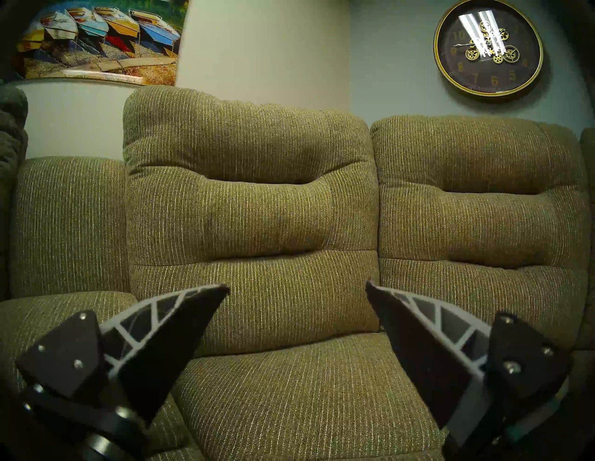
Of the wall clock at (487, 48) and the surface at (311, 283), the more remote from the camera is the wall clock at (487, 48).
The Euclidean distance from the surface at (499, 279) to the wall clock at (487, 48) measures 110.6 centimetres.
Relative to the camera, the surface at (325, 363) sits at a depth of 41.6 centimetres.
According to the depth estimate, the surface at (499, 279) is 47.8 centimetres from the camera.
